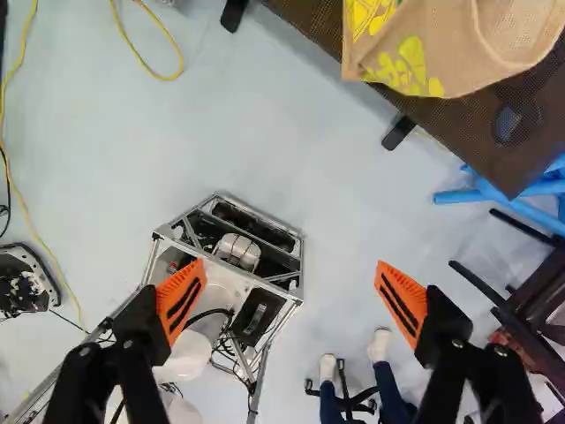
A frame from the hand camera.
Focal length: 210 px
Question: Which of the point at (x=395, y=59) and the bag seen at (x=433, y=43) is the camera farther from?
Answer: The point at (x=395, y=59) is farther.

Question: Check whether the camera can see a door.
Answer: no

